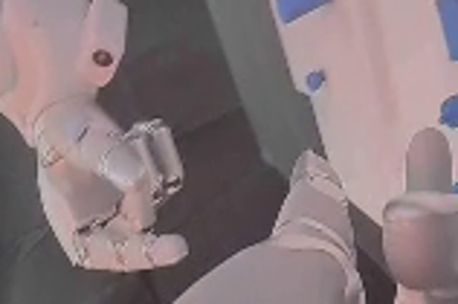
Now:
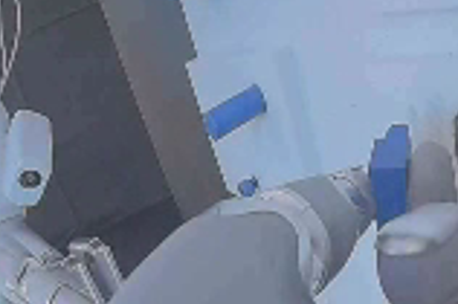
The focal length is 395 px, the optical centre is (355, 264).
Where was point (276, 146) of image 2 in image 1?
[343, 28]
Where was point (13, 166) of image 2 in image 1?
[87, 44]
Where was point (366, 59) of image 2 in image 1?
out of view
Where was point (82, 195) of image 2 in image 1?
[149, 93]
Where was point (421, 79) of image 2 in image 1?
out of view
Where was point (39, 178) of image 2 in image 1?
[110, 58]
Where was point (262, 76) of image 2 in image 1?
out of view
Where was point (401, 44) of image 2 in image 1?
out of view
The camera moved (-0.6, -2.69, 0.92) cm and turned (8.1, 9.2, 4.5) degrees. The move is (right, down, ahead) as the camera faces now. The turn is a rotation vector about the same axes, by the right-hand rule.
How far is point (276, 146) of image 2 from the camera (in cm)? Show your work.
In image 1: (343, 28)
Lens distortion: too large to triangulate
Depth ≈ 25.6 cm
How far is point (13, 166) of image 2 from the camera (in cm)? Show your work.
In image 1: (87, 44)
Lens distortion: too large to triangulate
Depth ≈ 21.4 cm
